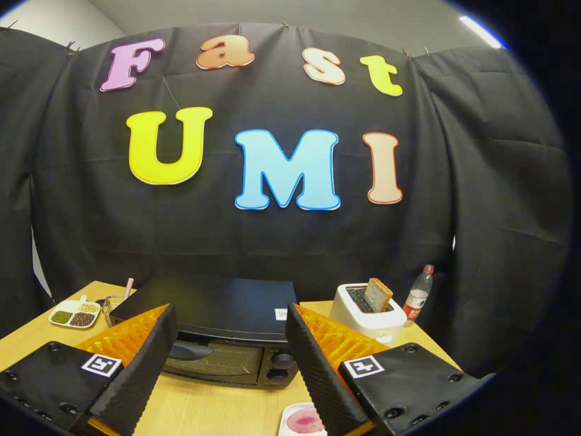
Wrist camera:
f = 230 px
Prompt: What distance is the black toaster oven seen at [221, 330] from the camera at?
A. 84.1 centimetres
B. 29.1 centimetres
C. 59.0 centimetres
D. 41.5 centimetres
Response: B

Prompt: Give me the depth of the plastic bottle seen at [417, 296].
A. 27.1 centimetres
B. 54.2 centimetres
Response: B

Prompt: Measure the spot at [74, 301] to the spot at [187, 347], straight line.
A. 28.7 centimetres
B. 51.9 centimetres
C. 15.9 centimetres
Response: B

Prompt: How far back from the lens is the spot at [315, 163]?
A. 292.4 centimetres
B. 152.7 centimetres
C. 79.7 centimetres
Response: C

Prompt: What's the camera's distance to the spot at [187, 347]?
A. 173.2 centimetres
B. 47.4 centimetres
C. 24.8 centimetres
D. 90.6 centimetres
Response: C

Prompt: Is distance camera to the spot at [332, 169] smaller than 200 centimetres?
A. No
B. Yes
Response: B

